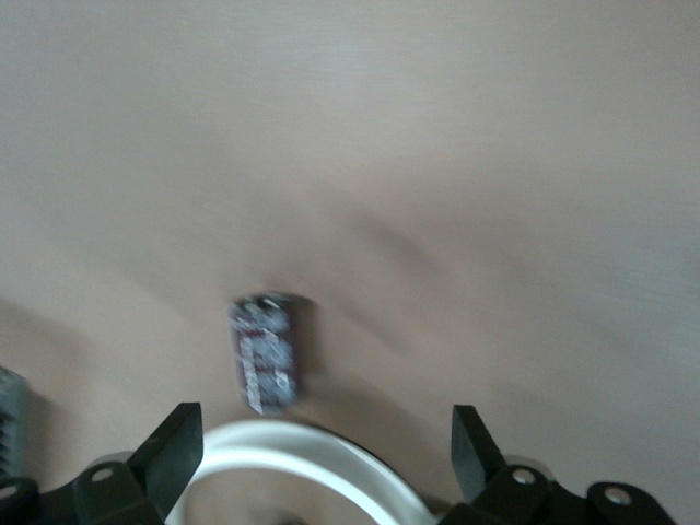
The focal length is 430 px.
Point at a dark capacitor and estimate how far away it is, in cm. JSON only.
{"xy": [266, 352], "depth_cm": 18.3}
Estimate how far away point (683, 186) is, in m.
0.15
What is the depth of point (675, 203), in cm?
15.4
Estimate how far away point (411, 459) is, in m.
0.21
